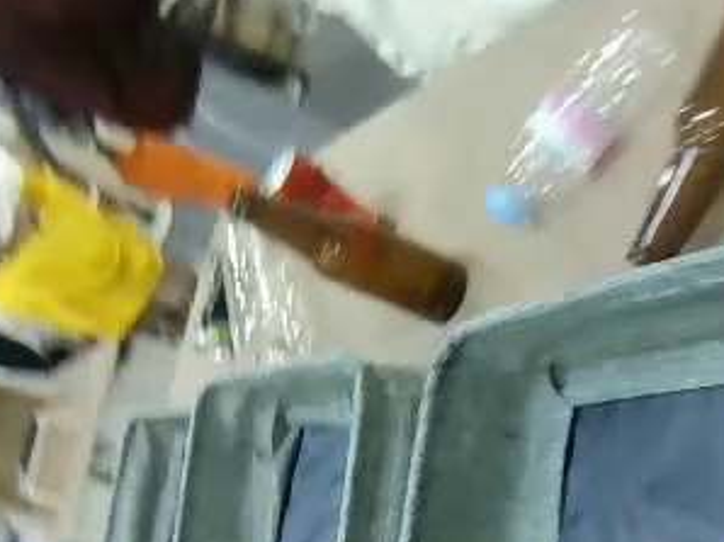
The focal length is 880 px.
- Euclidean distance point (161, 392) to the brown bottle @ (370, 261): 2.2m
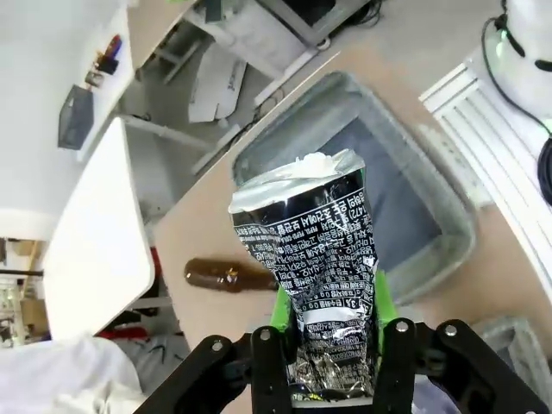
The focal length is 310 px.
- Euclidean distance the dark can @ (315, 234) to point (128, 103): 3.0m
